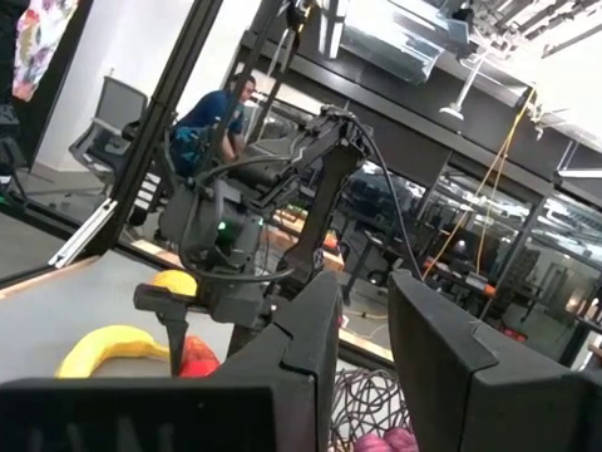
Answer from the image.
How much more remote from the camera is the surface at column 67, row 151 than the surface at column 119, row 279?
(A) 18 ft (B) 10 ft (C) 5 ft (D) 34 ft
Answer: B
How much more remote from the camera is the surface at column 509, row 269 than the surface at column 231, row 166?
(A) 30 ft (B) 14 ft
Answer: B
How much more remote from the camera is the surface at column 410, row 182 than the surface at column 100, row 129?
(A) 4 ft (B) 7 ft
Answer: A
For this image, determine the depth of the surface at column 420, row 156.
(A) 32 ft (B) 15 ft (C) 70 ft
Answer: B
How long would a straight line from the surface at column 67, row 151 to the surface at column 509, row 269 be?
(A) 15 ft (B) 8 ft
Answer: A
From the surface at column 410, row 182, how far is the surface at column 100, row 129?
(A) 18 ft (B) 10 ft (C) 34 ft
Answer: B
